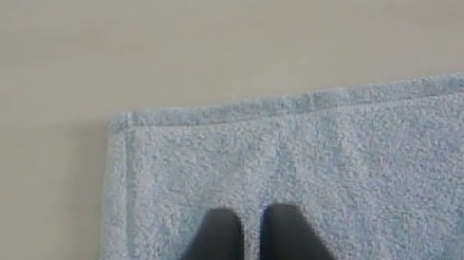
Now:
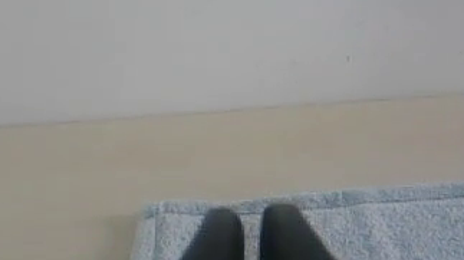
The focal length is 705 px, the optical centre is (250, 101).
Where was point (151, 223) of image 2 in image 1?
[121, 139]
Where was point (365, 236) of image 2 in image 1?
[335, 149]
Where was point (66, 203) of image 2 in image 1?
[32, 109]
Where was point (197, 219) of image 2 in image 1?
[167, 131]
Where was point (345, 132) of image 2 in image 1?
[316, 7]
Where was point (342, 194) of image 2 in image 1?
[313, 97]
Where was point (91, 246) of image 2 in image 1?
[63, 166]
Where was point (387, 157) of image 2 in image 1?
[358, 42]
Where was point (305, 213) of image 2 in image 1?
[275, 120]
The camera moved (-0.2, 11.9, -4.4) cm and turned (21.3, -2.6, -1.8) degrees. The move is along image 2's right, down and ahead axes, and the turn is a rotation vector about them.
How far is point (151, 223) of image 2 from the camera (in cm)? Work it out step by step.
In image 1: (121, 139)
Lens distortion: small
With the camera's turn undone = (121, 139) rotated by (-21.3, 2.6, 1.8) degrees = (138, 415)
Shift in y = 415 − 223 = 192 px
Pixels from centre = 415 − 101 = 314 px
Depth = (focal length × move down − pixels from centre × move ahead) / shift = (705 × 11.9 − 314 × (-4.4)) / 192 = (8389.5 − (-1381.6)) / 192 = 9771.1 / 192 = 50.9 cm
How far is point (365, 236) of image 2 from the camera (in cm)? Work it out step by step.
In image 1: (335, 149)
Lens distortion: small
With the camera's turn undone = (335, 149) rotated by (-21.3, 2.6, 1.8) degrees = (372, 438)
Shift in y = 438 − 236 = 202 px
Pixels from centre = 438 − 101 = 337 px
Depth = (focal length × move down − pixels from centre × move ahead) / shift = (705 × 11.9 − 337 × (-4.4)) / 202 = (8389.5 − (-1482.8)) / 202 = 9872.3 / 202 = 48.9 cm
